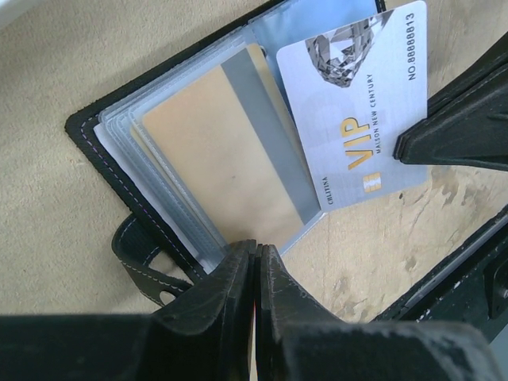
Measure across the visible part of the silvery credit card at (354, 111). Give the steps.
Real span ≈ 5.4 cm
Endpoints: (297, 128), (426, 90)
Span in the image = √((426 − 297)² + (128 − 90)²) = 134 px
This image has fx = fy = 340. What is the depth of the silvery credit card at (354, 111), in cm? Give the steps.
Depth = focal length × real span ÷ span in the image = 340 × 5.4 ÷ 134 = 13.7 cm
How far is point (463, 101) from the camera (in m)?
0.134
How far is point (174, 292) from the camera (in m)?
0.114
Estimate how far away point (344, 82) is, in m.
0.133
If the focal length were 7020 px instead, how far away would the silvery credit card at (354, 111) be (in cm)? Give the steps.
Depth = focal length × real span ÷ span in the image = 7020 × 5.4 ÷ 134 = 282.9 cm
